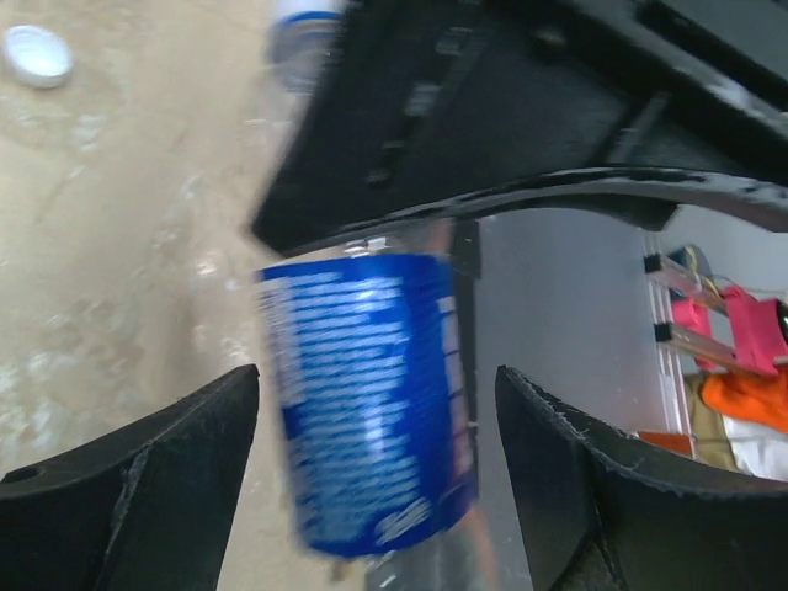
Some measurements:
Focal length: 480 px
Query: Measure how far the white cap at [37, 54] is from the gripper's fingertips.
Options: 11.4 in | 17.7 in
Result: 11.4 in
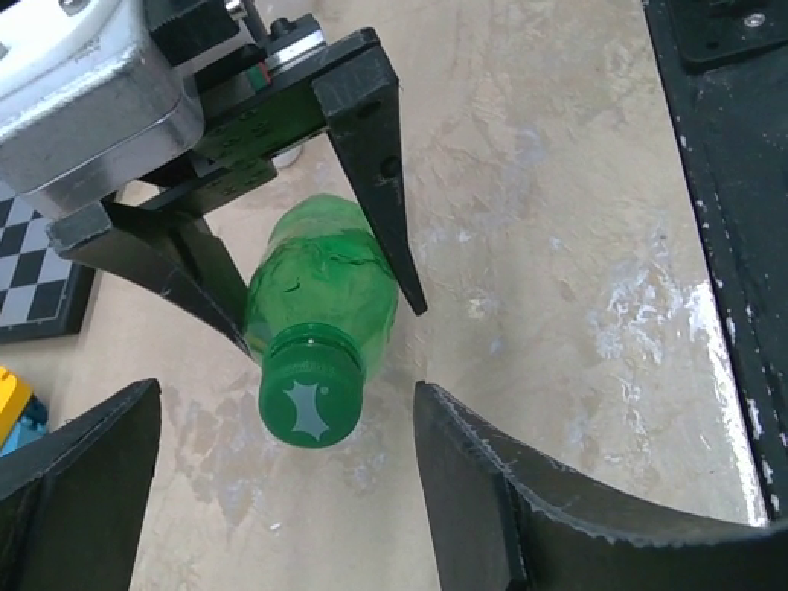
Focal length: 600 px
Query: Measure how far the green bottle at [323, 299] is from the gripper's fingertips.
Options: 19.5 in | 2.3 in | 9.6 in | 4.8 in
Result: 2.3 in
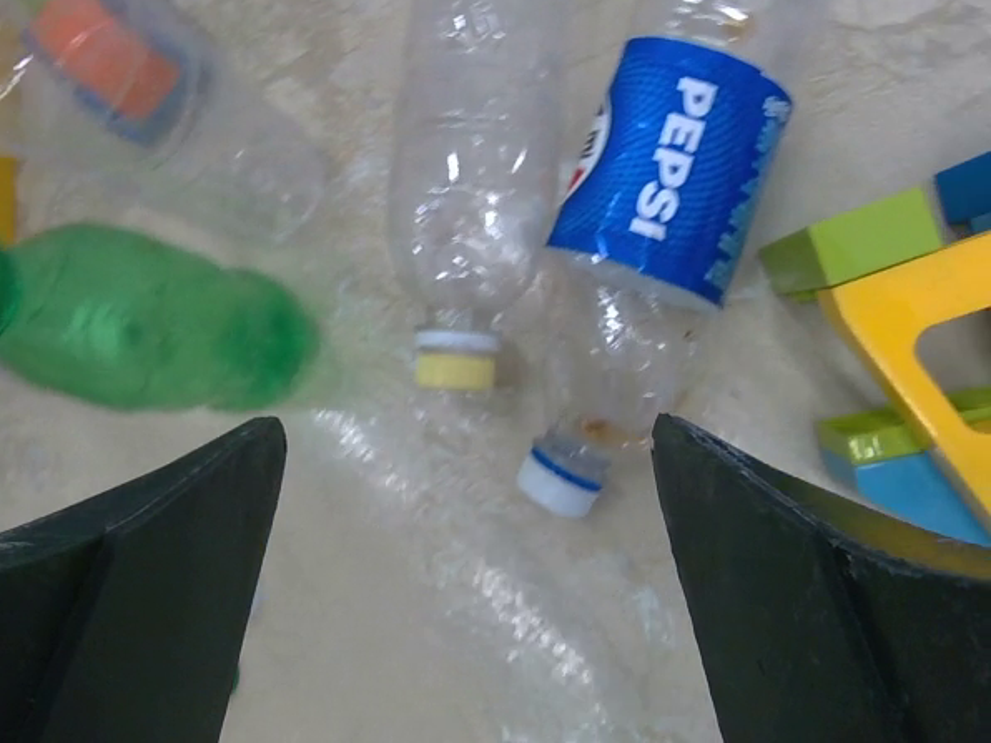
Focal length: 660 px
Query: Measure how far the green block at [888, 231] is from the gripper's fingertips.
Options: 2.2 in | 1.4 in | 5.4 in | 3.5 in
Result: 5.4 in
